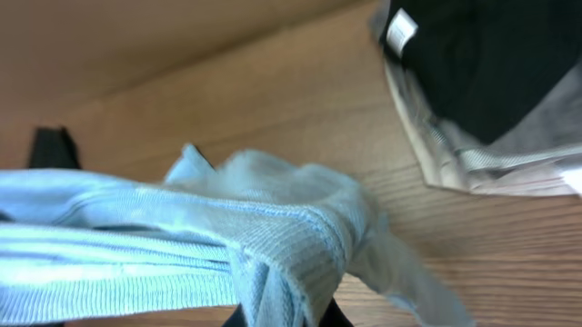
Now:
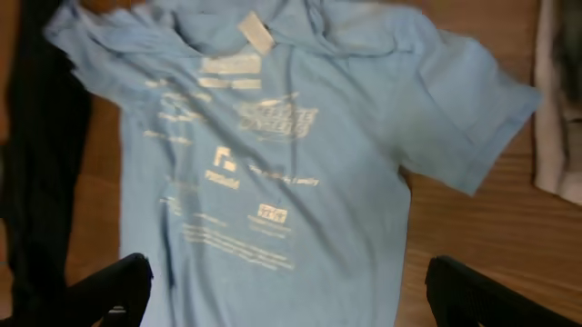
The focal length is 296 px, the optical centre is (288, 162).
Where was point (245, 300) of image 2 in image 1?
out of view
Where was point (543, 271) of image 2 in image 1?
[459, 250]
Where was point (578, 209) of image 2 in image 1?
[461, 193]
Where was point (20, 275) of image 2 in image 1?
out of view
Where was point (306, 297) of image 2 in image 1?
out of view
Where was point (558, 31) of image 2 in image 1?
[397, 81]
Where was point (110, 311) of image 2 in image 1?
on the gripper
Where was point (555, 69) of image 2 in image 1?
[405, 103]
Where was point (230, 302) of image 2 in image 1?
out of view
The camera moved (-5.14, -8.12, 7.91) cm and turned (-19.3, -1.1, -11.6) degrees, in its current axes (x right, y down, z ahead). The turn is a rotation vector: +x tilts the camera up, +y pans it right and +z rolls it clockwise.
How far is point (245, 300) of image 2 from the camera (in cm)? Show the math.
Match in image 1: out of view, so can't triangulate
Depth by eye ≈ 41.1 cm
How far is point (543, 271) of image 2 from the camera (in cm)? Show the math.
Match in image 1: (459, 250)
Lens distortion: small
With the camera's turn undone = (459, 250) rotated by (19.3, 1.1, 11.6) degrees = (446, 180)
Disparity in x = 446 - 543 = -97 px
Pixels from centre = 446 - 288 = 158 px
Depth = (focal length * move right - pixels from centre * move ahead) / disparity = (296 * (-5.14) - 158 * 7.91) / (-97) = (-1521.44 - 1249.78) / (-97) = -2771.22 / (-97) = 28.6 cm
